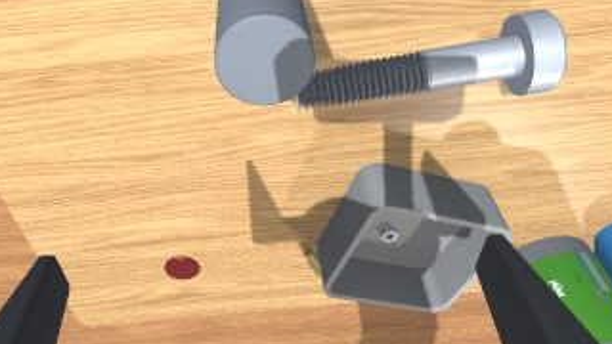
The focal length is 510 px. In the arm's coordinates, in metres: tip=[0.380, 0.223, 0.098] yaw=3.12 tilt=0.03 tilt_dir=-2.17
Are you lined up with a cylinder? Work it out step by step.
Cylinder: at (261, 23)
Spot straight below the gripper: (259, 77)
Gap right in the picture ≈ 0.001 m
Gap up in the picture ≈ 0.019 m
Picture right, in the arm's axes = (cos(yaw), sin(yaw)) = (cos(3.12), sin(3.12)) = (-1.000, 0.022)
Picture up, in the arm's axes = (-sin(yaw), cos(yaw)) = (-0.022, -1.000)
Move = gap right × picture right + gap up × picture up = 0.001 × (-1.000, 0.022) + 0.019 × (-0.022, -1.000) = (-0.001, -0.019) m
Goal = tip + move = (0.380, 0.223) + (-0.001, -0.019) = (0.379, 0.204) m
Distance to move = √((-0.001)² + (-0.019)²) = 0.019 m
Lined up (within 0.02 m)? 0.019 < 0.02, so yes
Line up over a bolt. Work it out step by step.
Bolt: at (509, 56)
Spot straight below the gripper: (259, 77)
Gap right in the picture ≈ 0.113 m
Gap up in the picture ≈ -0.030 m (measured in the arm's xy plane; from this camera angle, the point appears above the landing spot)
Picture right, in the arm's axes = (cos(yaw), sin(yaw)) = (cos(3.12), sin(3.12)) = (-1.000, 0.022)
Picture up, in the arm's axes = (-sin(yaw), cos(yaw)) = (-0.022, -1.000)
Move = gap right × picture right + gap up × picture up = 0.113 × (-1.000, 0.022) + (-0.030) × (-0.022, -1.000) = (-0.112, 0.032) m
Goal = tip + move = (0.380, 0.223) + (-0.112, 0.032) = (0.268, 0.255) m
Distance to move = √((-0.112)² + 0.032²) = 0.116 m
Lined up already (within 0.02 m)? 0.116 ≥ 0.02, so no
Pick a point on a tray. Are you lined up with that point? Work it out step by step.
Tray: at (417, 247)
Spot straight below the gripper: (259, 77)
Gap right in the picture ≈ 0.104 m
Gap up in the picture ≈ -0.191 m
Picture right, in the arm's axes = (cos(yaw), sin(yaw)) = (cos(3.12), sin(3.12)) = (-1.000, 0.022)
Picture up, in the arm's axes = (-sin(yaw), cos(yaw)) = (-0.022, -1.000)
Move = gap right × picture right + gap up × picture up = 0.104 × (-1.000, 0.022) + (-0.191) × (-0.022, -1.000) = (-0.100, 0.193) m
Goal = tip + move = (0.380, 0.223) + (-0.100, 0.193) = (0.280, 0.416) m
Distance to move = √((-0.100)² + 0.193²) = 0.217 m
Lined up (within 0.02 m)? 0.217 ≥ 0.02, so no
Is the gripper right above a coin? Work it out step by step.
Coin: at (182, 268)
Spot straight below the gripper: (259, 77)
Gap right in the picture ≈ -0.062 m
Gap up in the picture ≈ -0.200 m
Picture right, in the arm's axes = (cos(yaw), sin(yaw)) = (cos(3.12), sin(3.12)) = (-1.000, 0.022)
Picture up, in the arm's axes = (-sin(yaw), cos(yaw)) = (-0.022, -1.000)
Move = gap right × picture right + gap up × picture up = -0.062 × (-1.000, 0.022) + (-0.200) × (-0.022, -1.000) = (0.066, 0.199) m
Goal = tip + move = (0.380, 0.223) + (0.066, 0.199) = (0.446, 0.422) m
Distance to move = √(0.066² + 0.199²) = 0.210 m
Lined up (within 0.02 m)? 0.210 ≥ 0.02, so no
